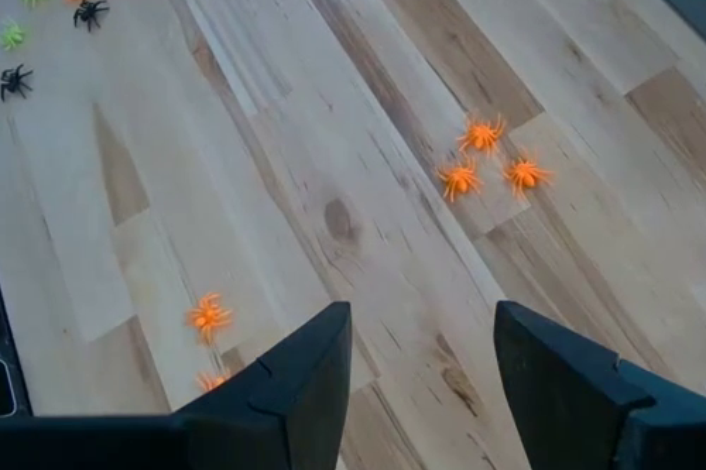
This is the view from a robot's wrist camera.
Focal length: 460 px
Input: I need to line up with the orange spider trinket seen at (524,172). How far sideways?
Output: Right: 3.0 inches
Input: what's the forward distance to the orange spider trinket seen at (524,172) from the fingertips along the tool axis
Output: 7.5 inches
